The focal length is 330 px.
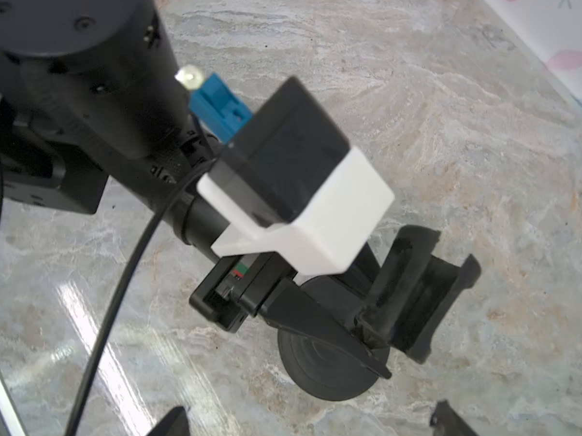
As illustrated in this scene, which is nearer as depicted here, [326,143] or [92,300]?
[326,143]

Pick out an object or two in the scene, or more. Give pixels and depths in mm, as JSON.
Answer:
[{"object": "stand", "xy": [420, 288], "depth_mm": 126}, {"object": "disc", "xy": [324, 378], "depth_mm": 305}]

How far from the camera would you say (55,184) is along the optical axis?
18.4 cm

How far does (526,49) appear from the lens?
18.51 inches

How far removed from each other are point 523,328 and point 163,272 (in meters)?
0.39

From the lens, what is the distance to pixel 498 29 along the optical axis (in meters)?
0.48

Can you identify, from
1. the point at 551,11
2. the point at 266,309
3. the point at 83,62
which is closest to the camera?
the point at 83,62

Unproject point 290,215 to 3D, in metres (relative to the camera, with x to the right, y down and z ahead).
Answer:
(0.000, 0.000, 0.085)

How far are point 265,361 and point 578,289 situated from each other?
376 mm

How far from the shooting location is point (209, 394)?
298 millimetres

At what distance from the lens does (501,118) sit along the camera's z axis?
426 mm

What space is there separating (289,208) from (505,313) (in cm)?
37.0

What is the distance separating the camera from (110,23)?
0.371ft

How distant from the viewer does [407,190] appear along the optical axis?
0.38m

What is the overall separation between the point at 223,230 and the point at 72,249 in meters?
0.24

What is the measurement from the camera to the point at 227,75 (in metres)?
0.41

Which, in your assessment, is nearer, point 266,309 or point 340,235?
point 340,235

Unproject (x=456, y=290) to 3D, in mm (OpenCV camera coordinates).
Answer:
(68, 28, 127)
